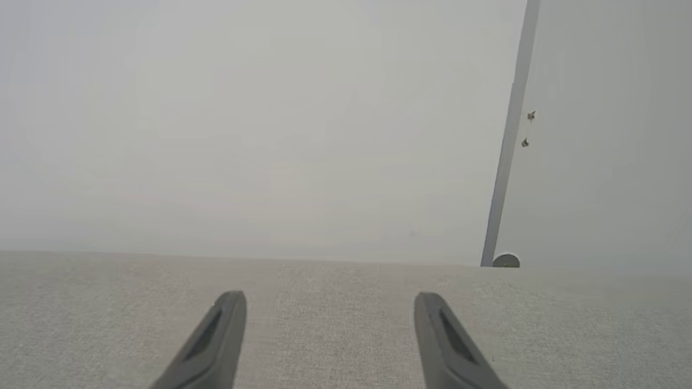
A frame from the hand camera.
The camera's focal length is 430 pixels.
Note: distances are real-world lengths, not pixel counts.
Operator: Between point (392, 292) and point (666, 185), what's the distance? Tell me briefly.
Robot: My estimate is 51.4 cm.
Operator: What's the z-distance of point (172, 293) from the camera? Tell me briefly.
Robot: Close to 37.7 cm.
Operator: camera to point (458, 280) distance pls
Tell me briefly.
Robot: I'd estimate 41.6 cm.
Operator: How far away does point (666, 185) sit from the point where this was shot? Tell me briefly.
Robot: 65.5 cm from the camera.
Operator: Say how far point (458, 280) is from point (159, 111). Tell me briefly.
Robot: Just about 44.8 cm.
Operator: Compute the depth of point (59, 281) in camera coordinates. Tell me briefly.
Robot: The camera is 39.6 cm from point (59, 281).
